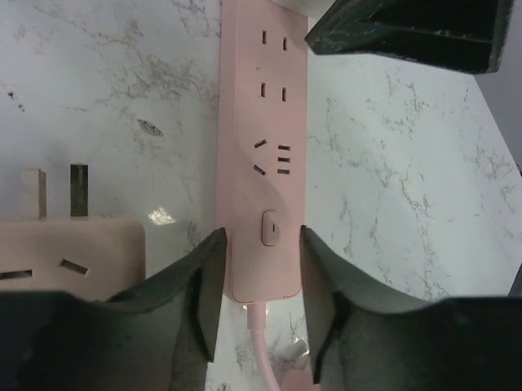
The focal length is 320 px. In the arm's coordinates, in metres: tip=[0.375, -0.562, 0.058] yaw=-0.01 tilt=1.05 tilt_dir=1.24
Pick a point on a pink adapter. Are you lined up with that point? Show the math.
Pink adapter: pixel (69, 253)
Going straight down, the gripper lands at: (251, 235)
Error right in the image ≈ -0.076 m
Error up in the image ≈ -0.003 m
Image right, in the arm's axes = (cos(yaw), sin(yaw)) = (cos(-0.01), sin(-0.01)) = (1.000, -0.010)
Image up, in the arm's axes = (-sin(yaw), cos(yaw)) = (0.010, 1.000)
Move = error right · image right + error up · image up = -0.076 · (1.000, -0.010) + (-0.003) · (0.010, 1.000) = (-0.076, -0.002) m
Goal = tip + move = (0.375, -0.562) + (-0.076, -0.002) = (0.299, -0.564) m
Length of the move = √((-0.076)² + (-0.002)²) = 0.076 m
Lined up (within 0.02 m)? 0.076 ≥ 0.02, so no
